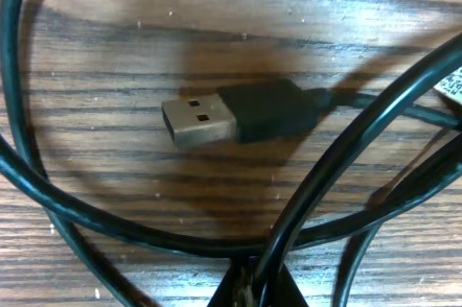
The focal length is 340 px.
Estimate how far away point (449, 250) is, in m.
0.10
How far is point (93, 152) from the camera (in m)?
0.09
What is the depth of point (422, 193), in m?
0.08
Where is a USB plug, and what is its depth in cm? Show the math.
Position in the image: (256, 112)
Edges: (166, 122), (316, 105)
Size in pixels = √((316 - 166)² + (122 - 105)²) = 151 px
Actual size ≈ 3.3 cm
Distance = focal length · actual size / size in pixels = 340 · 3.3 / 151 = 7.4 cm
